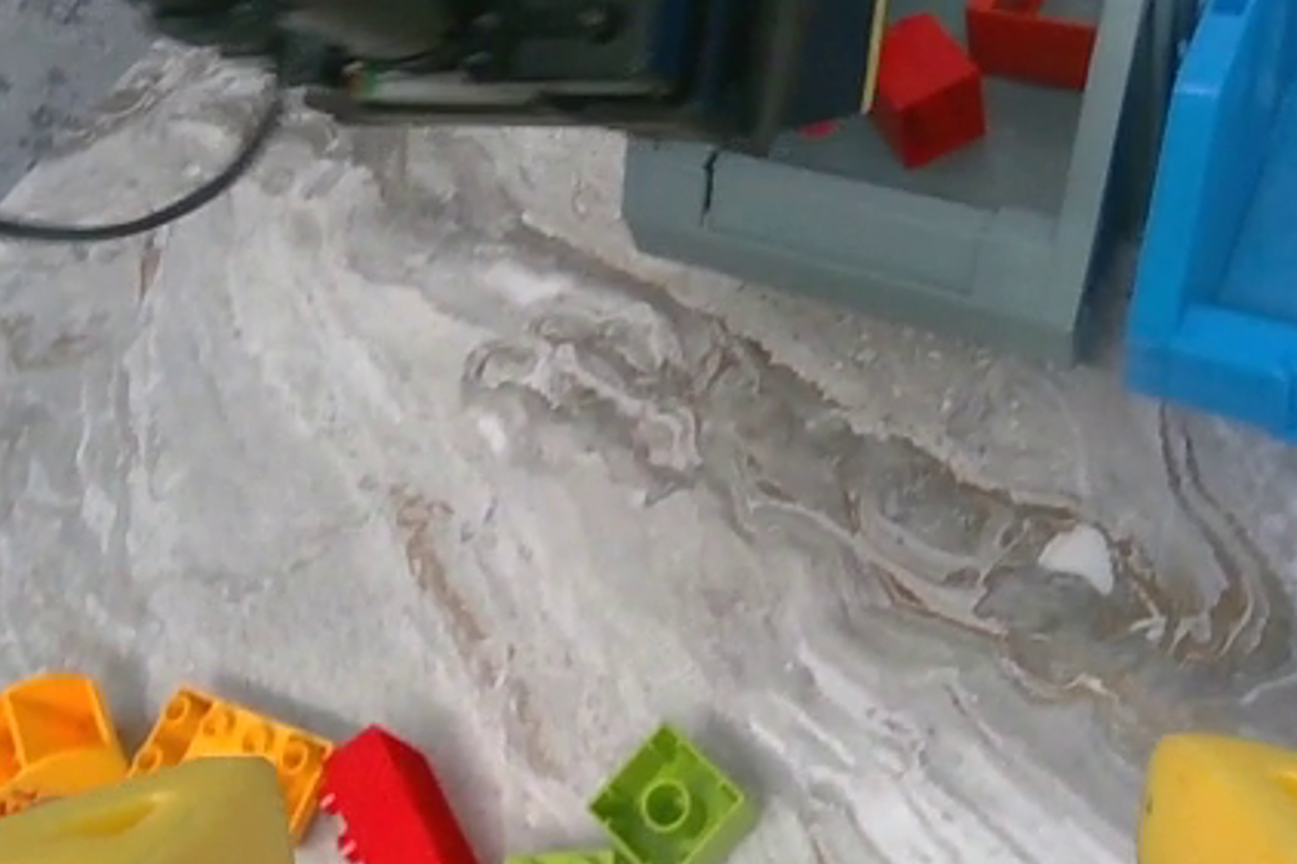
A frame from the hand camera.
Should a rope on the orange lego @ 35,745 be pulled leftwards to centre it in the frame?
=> no
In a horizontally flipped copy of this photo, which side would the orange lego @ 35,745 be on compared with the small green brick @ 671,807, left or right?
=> right
